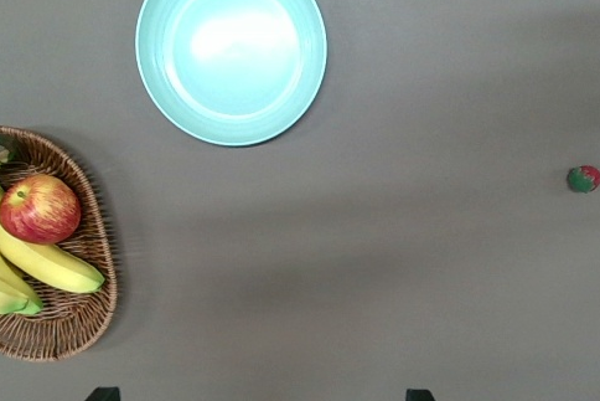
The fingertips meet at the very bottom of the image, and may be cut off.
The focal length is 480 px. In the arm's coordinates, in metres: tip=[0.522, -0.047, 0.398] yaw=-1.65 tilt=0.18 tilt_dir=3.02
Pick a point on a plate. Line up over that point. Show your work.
Plate: at (232, 39)
Where the gripper would land: (288, 177)
Gap right in the picture ≈ -0.055 m
Gap up in the picture ≈ 0.152 m
Picture right, in the arm's axes = (cos(yaw), sin(yaw)) = (cos(-1.65), sin(-1.65)) = (-0.079, -0.997)
Picture up, in the arm's axes = (-sin(yaw), cos(yaw)) = (0.997, -0.079)
Move = gap right * picture right + gap up * picture up = -0.055 * (-0.079, -0.997) + 0.152 * (0.997, -0.079) = (0.156, 0.043) m
New position = tip + move = (0.522, -0.047) + (0.156, 0.043) = (0.678, -0.004) m
Length of the move = sqrt(0.156^2 + 0.043^2) = 0.162 m
Already lined up (within 0.02 m)? 0.162 >= 0.02, so no
